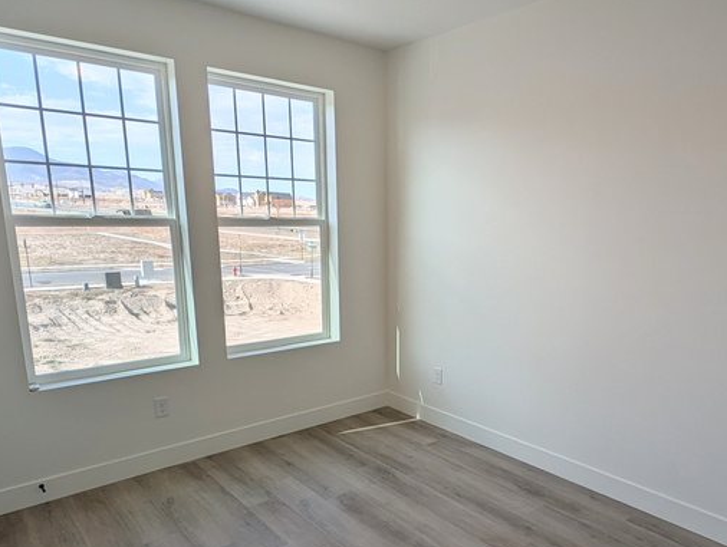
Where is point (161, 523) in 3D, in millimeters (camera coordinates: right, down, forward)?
(-972, 1251, 2701)

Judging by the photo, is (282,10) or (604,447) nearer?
(604,447)

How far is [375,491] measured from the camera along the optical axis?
9.57 feet

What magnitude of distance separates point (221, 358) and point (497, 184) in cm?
201

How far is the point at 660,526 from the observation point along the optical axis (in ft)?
7.95

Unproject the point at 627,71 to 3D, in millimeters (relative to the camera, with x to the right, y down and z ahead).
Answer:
(1288, -953, 2637)

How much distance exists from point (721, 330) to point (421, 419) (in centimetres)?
226

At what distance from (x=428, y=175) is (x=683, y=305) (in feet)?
6.29

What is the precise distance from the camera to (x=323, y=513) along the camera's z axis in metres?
2.72

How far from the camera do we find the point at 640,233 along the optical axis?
2579 mm

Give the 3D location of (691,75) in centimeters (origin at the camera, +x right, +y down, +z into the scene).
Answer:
(147, -86, 239)

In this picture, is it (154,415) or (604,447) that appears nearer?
(604,447)

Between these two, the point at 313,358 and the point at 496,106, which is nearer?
the point at 496,106

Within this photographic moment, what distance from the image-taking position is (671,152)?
2455 millimetres

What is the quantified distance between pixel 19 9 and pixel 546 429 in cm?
338

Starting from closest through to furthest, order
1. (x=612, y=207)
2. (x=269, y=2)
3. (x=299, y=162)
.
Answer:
(x=612, y=207) < (x=269, y=2) < (x=299, y=162)

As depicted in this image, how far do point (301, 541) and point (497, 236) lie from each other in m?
2.04

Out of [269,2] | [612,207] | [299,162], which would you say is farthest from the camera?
[299,162]

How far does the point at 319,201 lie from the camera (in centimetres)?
399

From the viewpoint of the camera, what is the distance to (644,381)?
101 inches

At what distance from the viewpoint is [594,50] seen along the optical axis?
278 cm

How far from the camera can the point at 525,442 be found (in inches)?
126

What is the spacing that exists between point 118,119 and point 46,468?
1867 millimetres
